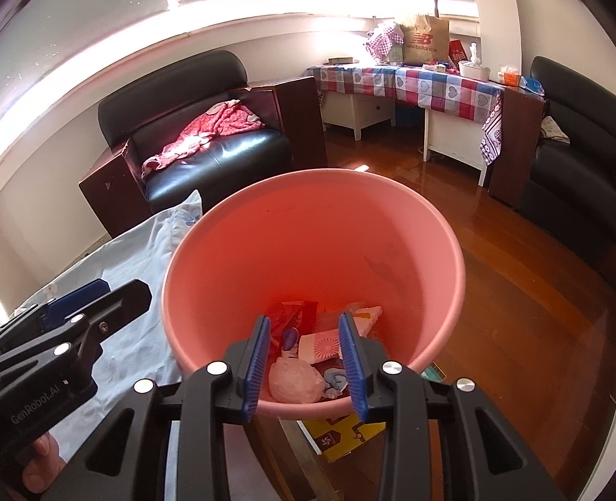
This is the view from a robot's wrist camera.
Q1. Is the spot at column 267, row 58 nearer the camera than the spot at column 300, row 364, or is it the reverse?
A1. the spot at column 300, row 364

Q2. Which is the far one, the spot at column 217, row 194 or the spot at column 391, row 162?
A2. the spot at column 391, row 162

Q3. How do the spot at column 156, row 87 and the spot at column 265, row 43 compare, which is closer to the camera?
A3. the spot at column 156, row 87

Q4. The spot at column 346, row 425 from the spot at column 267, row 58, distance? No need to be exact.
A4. 178 cm

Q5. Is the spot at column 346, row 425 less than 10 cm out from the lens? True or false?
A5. false

